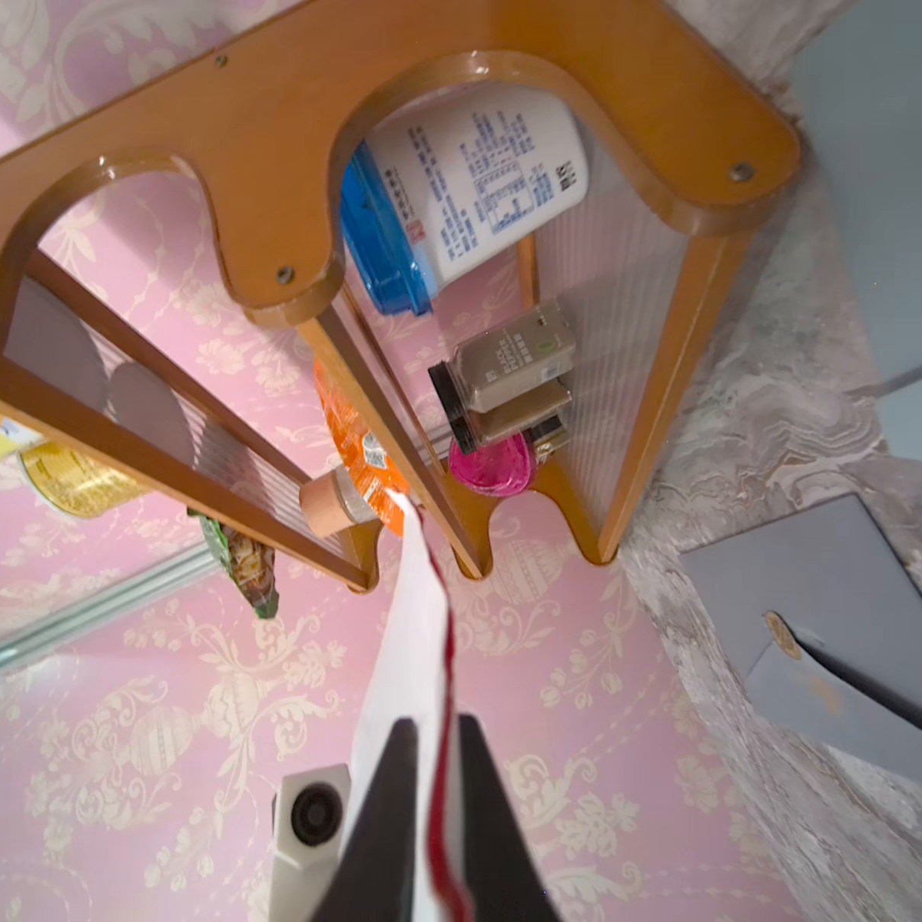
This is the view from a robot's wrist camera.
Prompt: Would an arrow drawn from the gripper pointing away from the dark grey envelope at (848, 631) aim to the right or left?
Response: Left.

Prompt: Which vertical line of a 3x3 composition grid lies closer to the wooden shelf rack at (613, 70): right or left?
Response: Right.

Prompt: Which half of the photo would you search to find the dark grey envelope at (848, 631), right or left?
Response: Right.

